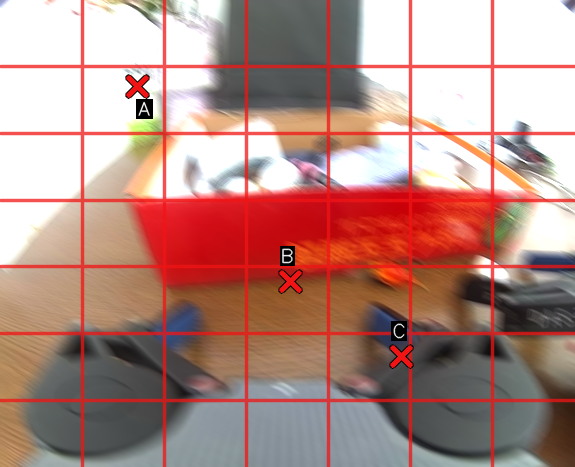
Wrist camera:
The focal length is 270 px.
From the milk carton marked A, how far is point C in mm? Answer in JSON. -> {"answer_mm": 589}
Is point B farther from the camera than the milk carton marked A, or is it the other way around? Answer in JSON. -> {"answer": "milk carton marked A"}
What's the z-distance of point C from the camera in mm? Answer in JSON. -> {"answer_mm": 71}
